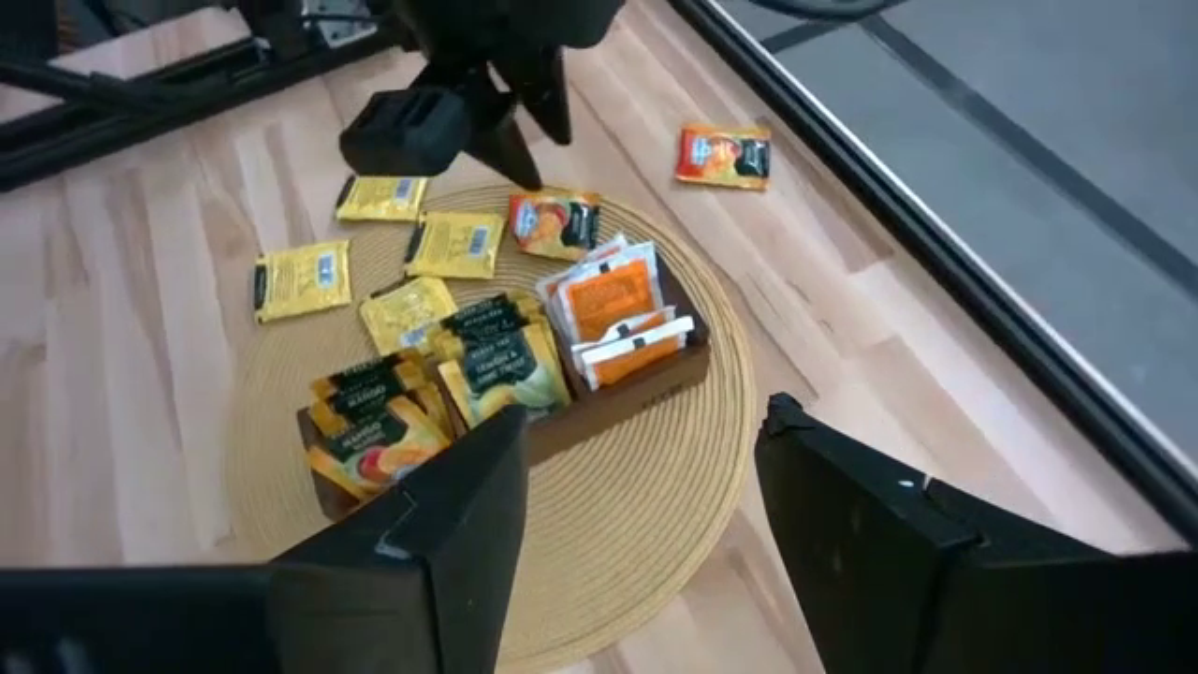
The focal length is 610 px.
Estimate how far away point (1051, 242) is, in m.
1.455
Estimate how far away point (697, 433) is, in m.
0.399
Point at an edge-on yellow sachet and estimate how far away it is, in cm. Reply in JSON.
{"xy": [302, 274], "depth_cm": 48.2}
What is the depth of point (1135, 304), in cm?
136.0
